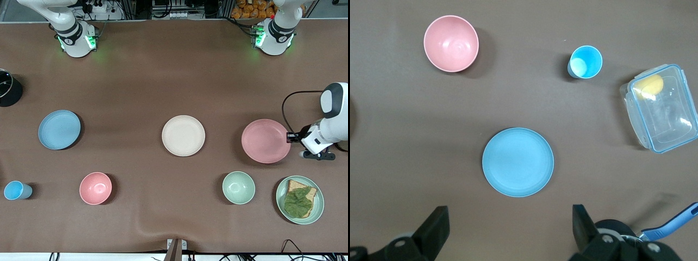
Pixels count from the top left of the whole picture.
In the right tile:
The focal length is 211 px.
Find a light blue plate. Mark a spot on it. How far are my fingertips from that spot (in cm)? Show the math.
Where the fingertips would meet: pixel (511, 207), depth: about 16.4 cm
Light blue plate: pixel (518, 161), depth: about 60.7 cm
Ahead = object depth - fingertip depth = 60.7 - 16.4 = 44.3 cm
Right of the fingertips: about -0.9 cm
Down from the fingertips: about 2.8 cm
Distance = sqrt(ahead^2 + right^2 + down^2) = sqrt(44.3^2 + (-0.9)^2 + 2.8^2) = 44.4 cm
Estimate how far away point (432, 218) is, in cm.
12.9
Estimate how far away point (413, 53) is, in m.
0.57
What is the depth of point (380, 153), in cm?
60.6
